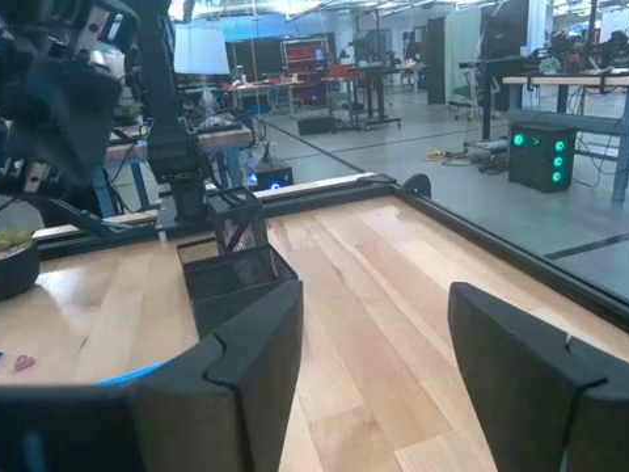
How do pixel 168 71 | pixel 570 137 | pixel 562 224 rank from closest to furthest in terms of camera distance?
pixel 168 71
pixel 562 224
pixel 570 137

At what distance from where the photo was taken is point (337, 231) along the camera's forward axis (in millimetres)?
655

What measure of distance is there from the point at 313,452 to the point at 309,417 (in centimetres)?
3.3

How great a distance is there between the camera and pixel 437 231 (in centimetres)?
61.1

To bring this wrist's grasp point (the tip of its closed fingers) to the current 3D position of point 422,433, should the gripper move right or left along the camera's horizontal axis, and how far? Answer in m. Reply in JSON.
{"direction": "right", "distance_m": 0.058}

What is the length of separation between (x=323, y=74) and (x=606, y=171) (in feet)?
9.25

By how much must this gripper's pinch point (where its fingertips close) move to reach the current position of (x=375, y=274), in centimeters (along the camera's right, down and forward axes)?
(5.8, 2.9, 40.7)

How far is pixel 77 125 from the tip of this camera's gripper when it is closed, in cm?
28.7

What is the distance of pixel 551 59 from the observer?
2.91 meters

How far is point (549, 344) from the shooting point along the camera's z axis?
0.231ft

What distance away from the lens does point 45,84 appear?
30.1 cm

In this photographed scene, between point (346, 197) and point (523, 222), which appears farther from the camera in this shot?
point (523, 222)

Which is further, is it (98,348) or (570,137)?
(570,137)

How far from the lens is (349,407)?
0.32 meters

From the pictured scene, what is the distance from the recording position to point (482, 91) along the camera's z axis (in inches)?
143.29

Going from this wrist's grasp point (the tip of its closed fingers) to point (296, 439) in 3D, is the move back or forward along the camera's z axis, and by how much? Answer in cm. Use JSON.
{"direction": "forward", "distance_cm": 19.2}

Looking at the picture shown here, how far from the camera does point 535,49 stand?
336.7 centimetres

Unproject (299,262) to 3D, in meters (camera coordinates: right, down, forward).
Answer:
(-0.019, 0.036, 0.572)

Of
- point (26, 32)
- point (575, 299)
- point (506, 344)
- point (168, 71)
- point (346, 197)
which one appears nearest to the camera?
point (506, 344)

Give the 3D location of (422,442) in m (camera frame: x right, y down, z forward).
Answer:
(0.074, 0.140, 0.283)

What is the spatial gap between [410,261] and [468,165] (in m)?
3.59

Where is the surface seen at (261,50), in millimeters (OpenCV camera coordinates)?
(-518, -1841, 4237)

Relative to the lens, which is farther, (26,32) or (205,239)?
(205,239)

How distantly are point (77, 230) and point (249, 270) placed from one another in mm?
406

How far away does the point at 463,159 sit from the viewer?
389.1 cm

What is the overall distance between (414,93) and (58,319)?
4927 millimetres

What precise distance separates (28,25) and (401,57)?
477.0 cm
